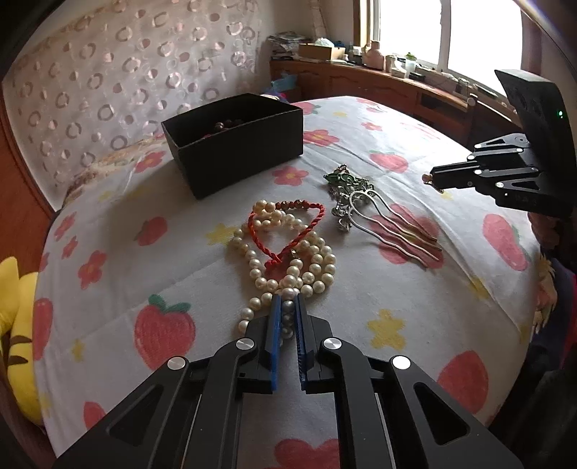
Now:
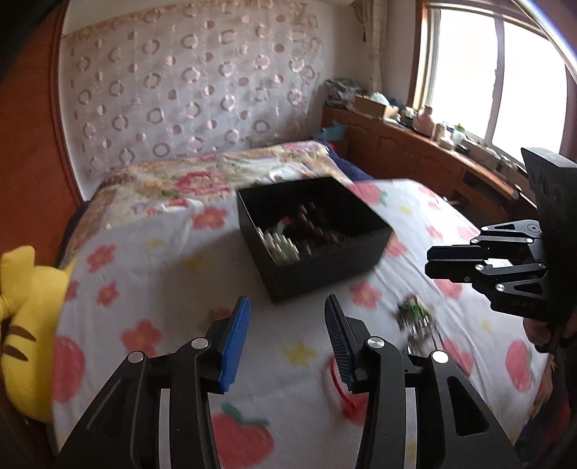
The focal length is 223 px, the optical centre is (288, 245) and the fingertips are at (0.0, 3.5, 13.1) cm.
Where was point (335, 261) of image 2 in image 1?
[240, 143]
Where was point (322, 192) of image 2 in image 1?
[241, 108]
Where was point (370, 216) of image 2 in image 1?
[280, 108]
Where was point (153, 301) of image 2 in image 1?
[101, 234]
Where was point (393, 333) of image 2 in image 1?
[322, 201]
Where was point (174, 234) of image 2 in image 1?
[121, 182]
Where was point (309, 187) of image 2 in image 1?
[227, 106]
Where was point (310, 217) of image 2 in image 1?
[228, 127]
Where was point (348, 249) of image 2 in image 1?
[248, 126]
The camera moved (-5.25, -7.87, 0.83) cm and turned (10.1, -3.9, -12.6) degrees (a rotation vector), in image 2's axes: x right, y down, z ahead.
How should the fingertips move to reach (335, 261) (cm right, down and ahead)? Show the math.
In image 1: (240, 143)
Lens distortion: too large to triangulate
Depth: about 19.1 cm
Right of the camera = (x - centre x) * depth / focal length = (335 - 288) * 19.1 / 223 = 4.0 cm
Down from the camera = (y - centre y) * depth / focal length = (261 - 245) * 19.1 / 223 = 1.4 cm
From the fingertips = (right, down, depth) - fingertips = (4.0, 1.4, 19.1) - (0.0, 3.5, 13.1) = (4.0, -2.1, 6.0) cm
If I closed now, would that point be between the fingertips? no
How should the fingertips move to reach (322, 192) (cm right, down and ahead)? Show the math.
In image 1: (241, 108)
Lens distortion: too large to triangulate
Depth: about 28.8 cm
Right of the camera: about 4.5 cm
Down from the camera: about -7.1 cm
From the fingertips = (right, down, depth) - fingertips = (4.5, -7.1, 28.8) - (0.0, 3.5, 13.1) = (4.5, -10.6, 15.7) cm
If I closed now, would that point be between the fingertips? no
